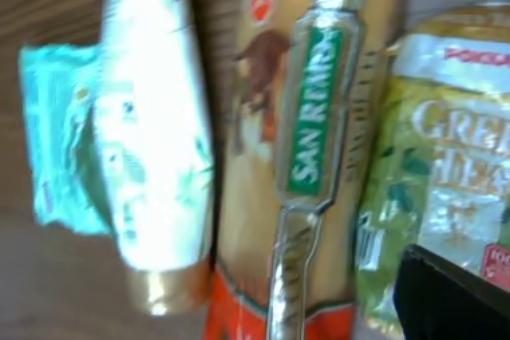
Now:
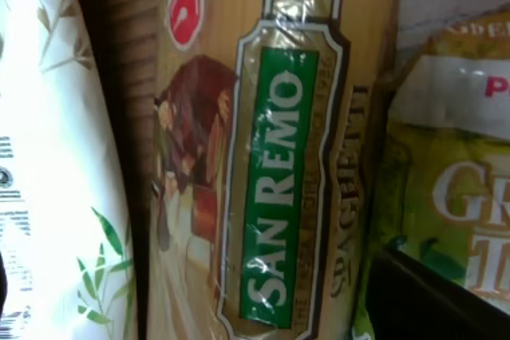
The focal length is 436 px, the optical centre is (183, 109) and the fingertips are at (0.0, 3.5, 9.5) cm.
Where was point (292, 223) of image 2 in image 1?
[323, 132]
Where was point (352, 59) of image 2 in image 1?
[368, 35]
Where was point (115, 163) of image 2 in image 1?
[205, 102]
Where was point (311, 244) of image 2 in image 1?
[332, 146]
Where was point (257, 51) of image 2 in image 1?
[306, 28]
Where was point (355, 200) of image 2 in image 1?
[364, 122]
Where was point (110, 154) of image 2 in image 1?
[202, 95]
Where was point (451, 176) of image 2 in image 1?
[424, 108]
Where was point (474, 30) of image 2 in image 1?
[442, 19]
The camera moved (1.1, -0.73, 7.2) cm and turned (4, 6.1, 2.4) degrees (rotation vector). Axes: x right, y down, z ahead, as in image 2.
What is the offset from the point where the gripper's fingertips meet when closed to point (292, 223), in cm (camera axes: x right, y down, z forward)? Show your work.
Match in image 1: (323, 132)
Lens distortion: small
Without the rotation = (323, 132) rotated by (-4, -6.1, -2.4) degrees = (275, 157)
Parallax in y = 157 − 223 = -66 px
Pixels from centre = 157 − 109 = 48 px
Depth = (focal length × move down − pixels from centre × move ahead) / parallax = (436 × (-0.73) − 48 × 7.2) / (-66) = (-318.28 − 345.6) / (-66) = -663.88 / (-66) = 10.1 cm
Right of the camera = (x − centre x) × depth / focal length = (292 − 183) × 10.1 / 436 = 2.5 cm
Down from the camera = (y − centre y) × depth / focal length = (223 − 109) × 10.1 / 436 = 2.6 cm
From the fingertips = (right, down, depth) − fingertips = (2.5, 2.6, 10.1) − (0.0, 3.5, 9.5) = (2.5, -0.9, 0.6) cm
If I closed now, would that point be between the fingertips? maybe
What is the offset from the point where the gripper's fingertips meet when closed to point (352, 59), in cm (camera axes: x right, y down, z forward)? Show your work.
Match in image 1: (368, 35)
Lens distortion: small
Without the rotation = (368, 35) rotated by (-4, -6.1, -2.4) degrees = (311, 62)
Parallax in x = 311 − 352 = -41 px
Pixels from centre = 311 − 183 = 128 px
Depth = (focal length × move right − pixels from centre × move ahead) / parallax = (436 × 1.1 − 128 × 7.2) / (-41) = (479.6 − 921.6) / (-41) = -442 / (-41) = 10.8 cm
Right of the camera = (x − centre x) × depth / focal length = (352 − 183) × 10.8 / 436 = 4.2 cm
Down from the camera = (y − centre y) × depth / focal length = (59 − 109) × 10.8 / 436 = -1.2 cm
From the fingertips = (right, down, depth) − fingertips = (4.2, -1.2, 10.8) − (0.0, 3.5, 9.5) = (4.2, -4.7, 1.3) cm
If I closed now, would that point be between the fingertips? no
